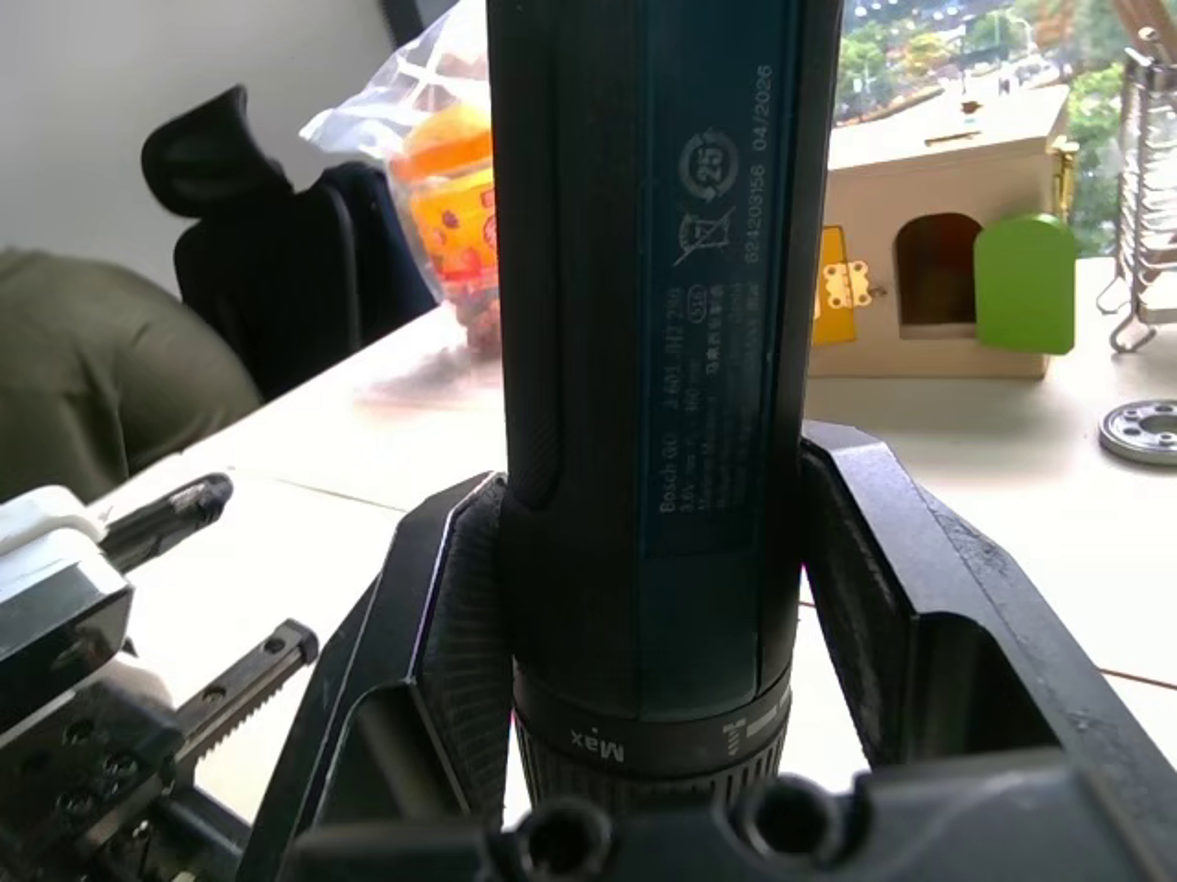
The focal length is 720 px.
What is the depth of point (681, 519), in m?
0.072
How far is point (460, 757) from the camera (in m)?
0.066
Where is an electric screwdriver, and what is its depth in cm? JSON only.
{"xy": [664, 124], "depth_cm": 6.1}
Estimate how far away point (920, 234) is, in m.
0.332
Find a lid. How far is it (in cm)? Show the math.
Location: (451, 138)
Endpoints: (431, 116), (449, 170)
Apparent span = √((449 − 431)² + (170 − 116)²) = 57 px
Physical span ≈ 3.9 cm
Distance = focal length × physical span ÷ apparent span = 720 × 3.9 ÷ 57 = 49.3 cm
